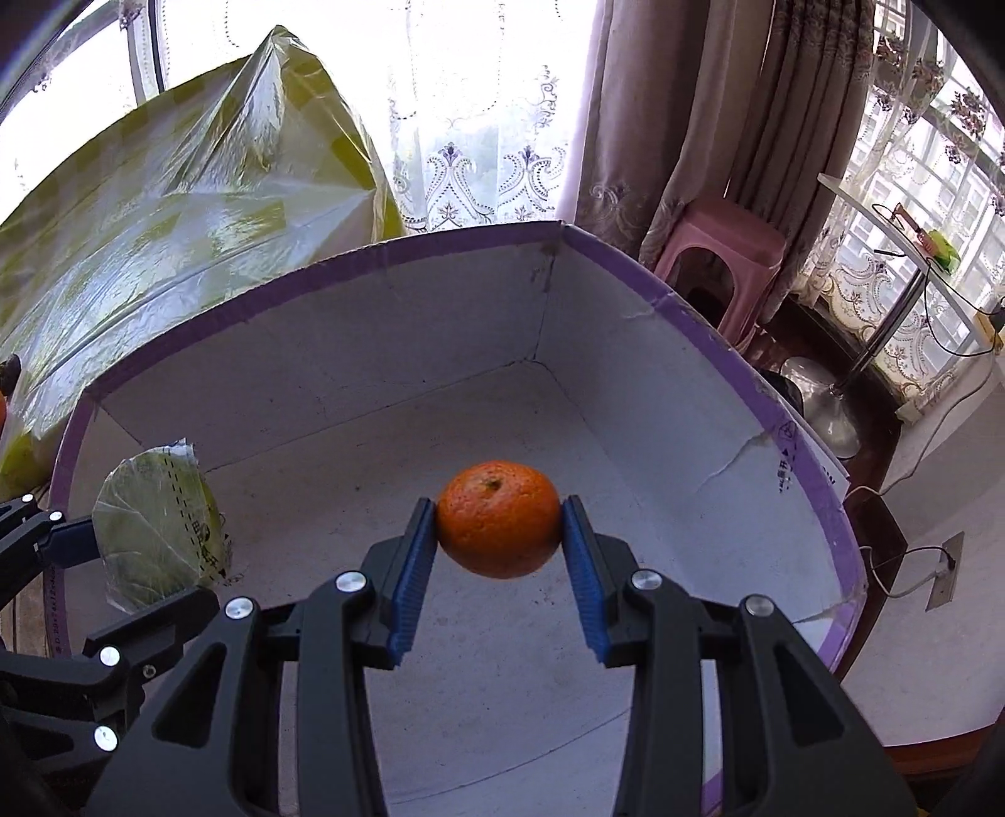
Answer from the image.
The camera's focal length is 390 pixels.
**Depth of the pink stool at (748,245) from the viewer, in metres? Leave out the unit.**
0.716

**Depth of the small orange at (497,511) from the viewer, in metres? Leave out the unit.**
0.107

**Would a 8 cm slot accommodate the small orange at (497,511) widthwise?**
Yes.

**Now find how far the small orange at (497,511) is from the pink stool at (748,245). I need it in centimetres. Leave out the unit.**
94.7

